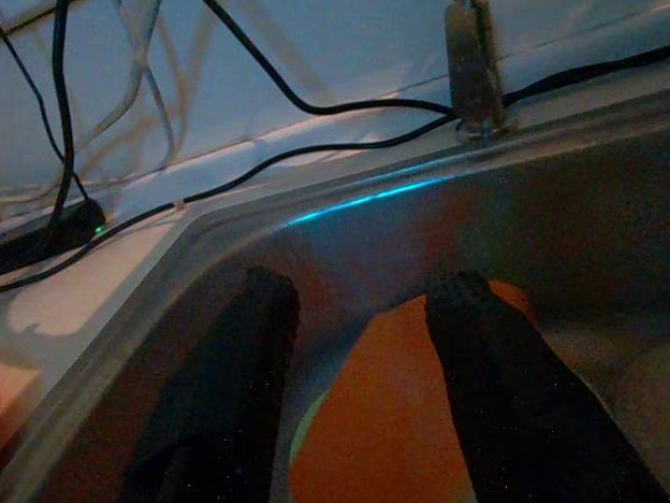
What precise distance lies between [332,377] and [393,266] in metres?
0.114

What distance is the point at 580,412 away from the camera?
5.9 centimetres

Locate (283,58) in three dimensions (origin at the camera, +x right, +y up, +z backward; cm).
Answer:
(-4.4, 16.6, -36.8)

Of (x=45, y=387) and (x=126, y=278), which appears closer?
(x=45, y=387)

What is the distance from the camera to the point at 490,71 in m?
0.296

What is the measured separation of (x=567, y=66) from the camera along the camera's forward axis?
33.8 centimetres

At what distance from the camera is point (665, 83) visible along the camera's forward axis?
0.295 m

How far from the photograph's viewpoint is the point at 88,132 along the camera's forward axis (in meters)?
0.429

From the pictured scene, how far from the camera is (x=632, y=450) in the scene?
0.185 ft

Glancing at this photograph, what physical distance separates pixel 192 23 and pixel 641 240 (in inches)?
15.13

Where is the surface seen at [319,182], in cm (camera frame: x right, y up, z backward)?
(-1.3, 6.0, -37.2)

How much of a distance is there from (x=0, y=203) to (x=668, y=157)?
656 millimetres

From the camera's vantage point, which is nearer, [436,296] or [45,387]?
[436,296]

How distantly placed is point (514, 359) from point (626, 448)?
18mm

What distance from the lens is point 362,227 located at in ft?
1.103

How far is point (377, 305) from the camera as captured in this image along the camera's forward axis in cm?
36.7

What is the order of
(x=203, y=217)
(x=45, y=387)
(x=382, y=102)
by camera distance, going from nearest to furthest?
(x=45, y=387) → (x=382, y=102) → (x=203, y=217)

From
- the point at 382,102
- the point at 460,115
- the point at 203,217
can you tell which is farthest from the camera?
the point at 203,217

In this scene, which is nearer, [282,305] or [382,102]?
[282,305]

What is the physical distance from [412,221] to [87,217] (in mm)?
361

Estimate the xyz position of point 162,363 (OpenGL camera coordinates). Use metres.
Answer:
(-0.114, -0.074, -0.284)

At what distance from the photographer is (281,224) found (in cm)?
34.5

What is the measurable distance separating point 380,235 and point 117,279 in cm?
22.4
